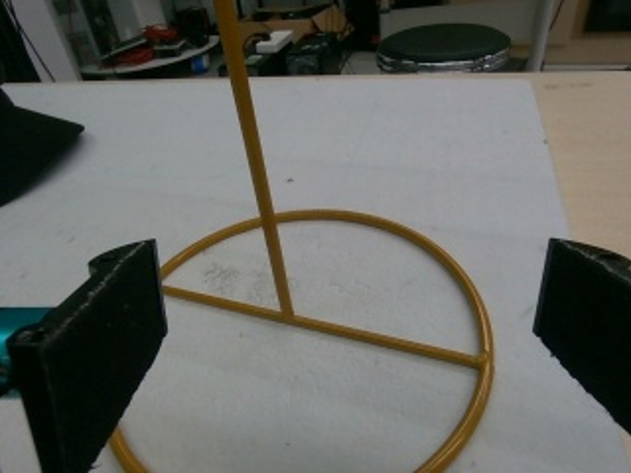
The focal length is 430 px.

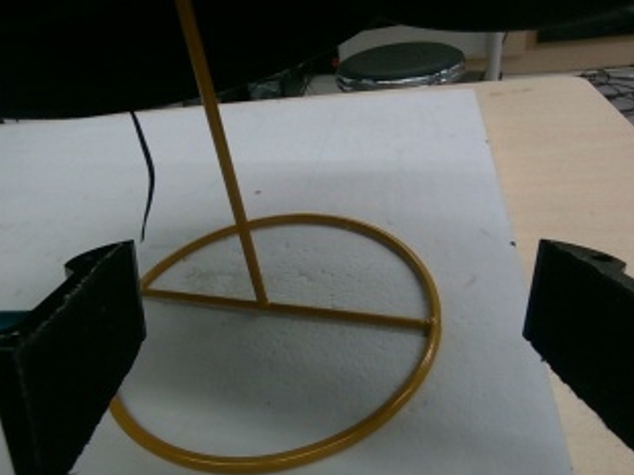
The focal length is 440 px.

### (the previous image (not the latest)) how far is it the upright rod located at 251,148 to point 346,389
9.2 cm

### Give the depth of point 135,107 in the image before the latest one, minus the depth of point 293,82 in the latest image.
-153.7 cm

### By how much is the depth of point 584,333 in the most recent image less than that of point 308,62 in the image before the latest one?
155.6 cm

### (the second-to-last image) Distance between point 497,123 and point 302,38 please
177.6 cm

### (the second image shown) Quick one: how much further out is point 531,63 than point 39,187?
193.8 cm

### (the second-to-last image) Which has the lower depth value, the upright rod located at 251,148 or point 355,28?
the upright rod located at 251,148

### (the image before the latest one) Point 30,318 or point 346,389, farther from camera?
point 346,389

